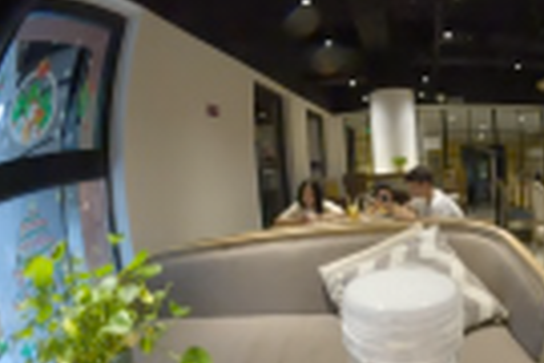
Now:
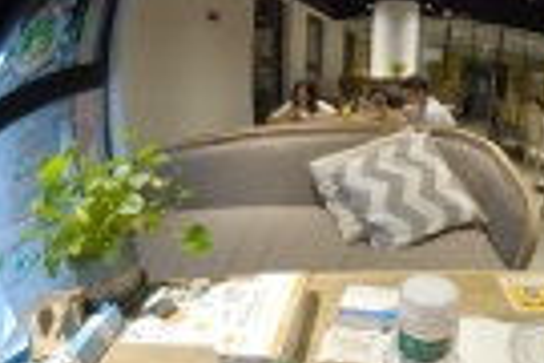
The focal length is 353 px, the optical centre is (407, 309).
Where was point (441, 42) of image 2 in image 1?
[438, 129]
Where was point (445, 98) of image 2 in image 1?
[449, 188]
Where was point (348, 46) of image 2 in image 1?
[349, 142]
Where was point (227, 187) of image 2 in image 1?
[237, 295]
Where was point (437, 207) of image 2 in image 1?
[454, 306]
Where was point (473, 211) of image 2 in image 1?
[493, 307]
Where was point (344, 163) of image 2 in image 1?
[355, 267]
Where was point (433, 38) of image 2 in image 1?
[430, 126]
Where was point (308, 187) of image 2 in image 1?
[320, 294]
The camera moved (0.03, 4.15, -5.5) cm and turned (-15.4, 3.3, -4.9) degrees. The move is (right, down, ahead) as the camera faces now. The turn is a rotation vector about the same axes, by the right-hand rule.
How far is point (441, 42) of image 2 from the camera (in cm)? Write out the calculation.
Match in image 1: (438, 129)
Lens distortion: too large to triangulate
Depth ≈ 460.7 cm
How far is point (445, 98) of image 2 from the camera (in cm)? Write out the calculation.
Match in image 1: (449, 188)
Lens distortion: too large to triangulate
Depth ≈ 516.2 cm
